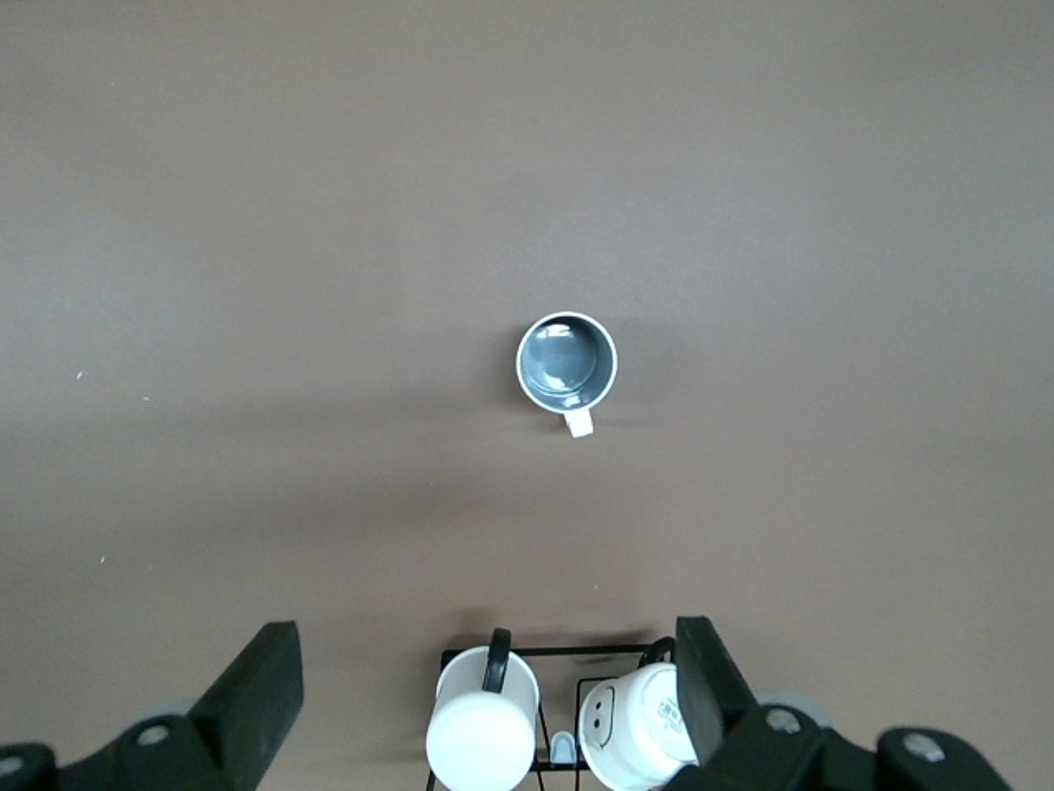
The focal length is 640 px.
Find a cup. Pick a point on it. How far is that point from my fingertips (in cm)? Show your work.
Where the fingertips would meet: pixel (489, 630), depth ≈ 16.4 cm
Cup: pixel (481, 729), depth ≈ 49.6 cm
Ahead = object depth - fingertip depth = 49.6 - 16.4 = 33.2 cm
Right of the fingertips ≈ -2.8 cm
Down from the fingertips ≈ 20.0 cm
Straight-line distance = √(ahead² + right² + down²) = √(33.2² + (-2.8)² + 20.0²) = 38.9 cm
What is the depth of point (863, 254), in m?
0.60
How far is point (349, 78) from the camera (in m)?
0.58
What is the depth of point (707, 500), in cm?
63.3
